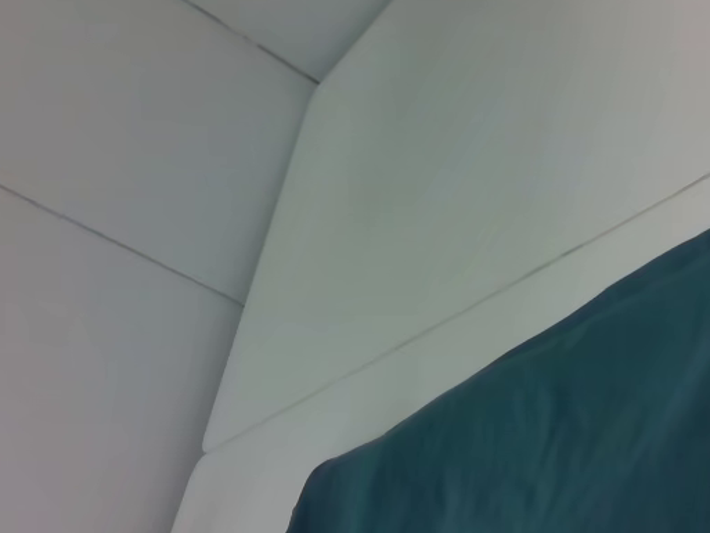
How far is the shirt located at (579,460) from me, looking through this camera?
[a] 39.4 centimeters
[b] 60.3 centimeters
[a]
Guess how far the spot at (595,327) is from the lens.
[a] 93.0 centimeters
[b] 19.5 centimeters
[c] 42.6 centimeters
[c]
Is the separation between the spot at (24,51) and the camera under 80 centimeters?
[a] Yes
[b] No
[b]
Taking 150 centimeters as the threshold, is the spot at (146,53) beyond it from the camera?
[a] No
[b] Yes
[a]
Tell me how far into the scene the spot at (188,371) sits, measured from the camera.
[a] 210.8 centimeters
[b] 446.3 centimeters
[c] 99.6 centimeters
[c]
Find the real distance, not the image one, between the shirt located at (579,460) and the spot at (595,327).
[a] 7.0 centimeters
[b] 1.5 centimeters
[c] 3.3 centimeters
[a]
